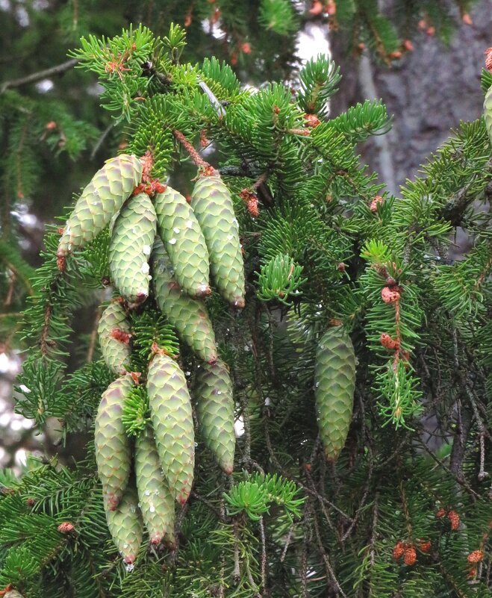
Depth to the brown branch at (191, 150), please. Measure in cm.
92.2 centimeters.
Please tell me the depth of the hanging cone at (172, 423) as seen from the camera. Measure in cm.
Its depth is about 79.1 centimeters.
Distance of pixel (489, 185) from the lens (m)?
Maybe 0.948 meters.
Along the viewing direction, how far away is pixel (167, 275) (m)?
0.862 meters or so.
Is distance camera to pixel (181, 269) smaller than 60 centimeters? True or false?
False
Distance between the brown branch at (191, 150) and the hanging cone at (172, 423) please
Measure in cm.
About 25.0 centimeters apart.
